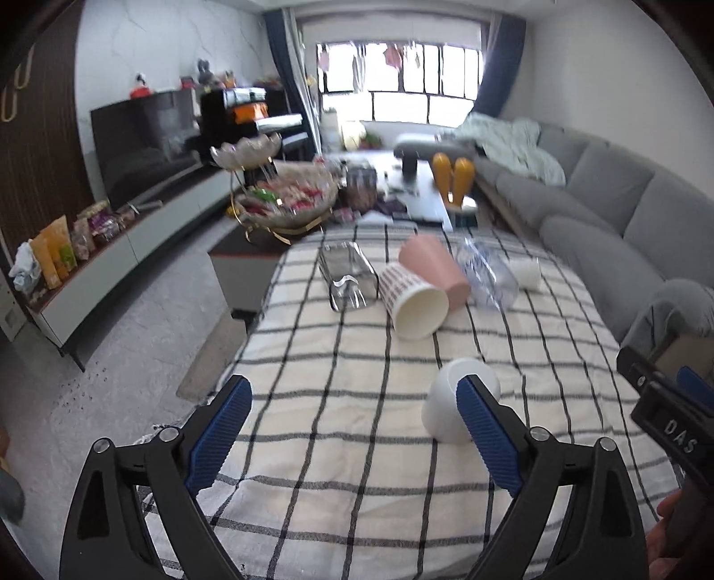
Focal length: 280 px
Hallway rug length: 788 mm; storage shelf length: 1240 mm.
Quick check: how far is the spot at pixel <346, 330> from the white cup at <446, 402>? (in cm) Tell me briefly.
Answer: About 17.4 cm apart.
The spot at pixel <474, 491> is less than 8 cm from camera, true? Yes or no?
Answer: No
Please estimate how far the checked tablecloth at <357, 446> lies from the spot at pixel <325, 496>. (in cm) Tell me briefly.
Answer: About 5.7 cm, straight-line.
How far away does the checked tablecloth at <357, 446> sit from the point where this was shot? (in cm) Tell me briefly.
Answer: Looks like 23.0 cm.
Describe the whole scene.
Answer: This is a living room seen from a gripper held over a table with a checked cloth, where several cups are lying or standing. A grey sofa runs along the right side, and a television and a long low cabinet are on the left. A bright window with dark blue curtains is at the far end.
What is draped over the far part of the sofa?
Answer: A pale, light-coloured blanket or cloth.
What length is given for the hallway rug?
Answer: 788 mm
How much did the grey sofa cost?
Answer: I can't tell the sofa's price from a photo.
